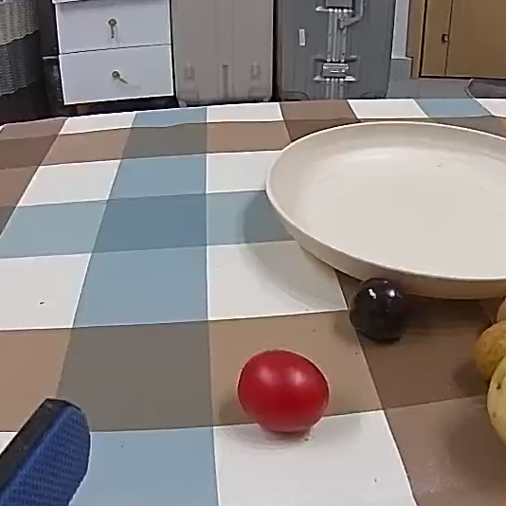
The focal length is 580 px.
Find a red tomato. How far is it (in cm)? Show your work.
Location: (280, 386)
Opposite edges: (250, 358), (314, 422)
Apparent size = sqrt((314 - 250)**2 + (422 - 358)**2) = 91 px
Physical size ~ 3.8 cm
Distance = focal length * physical size / apparent size = 580 * 3.8 / 91 = 24.2 cm
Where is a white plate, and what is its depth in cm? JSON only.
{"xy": [432, 206], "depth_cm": 41.9}
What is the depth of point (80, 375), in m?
0.27
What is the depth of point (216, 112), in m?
0.59
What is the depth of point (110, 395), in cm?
25.5
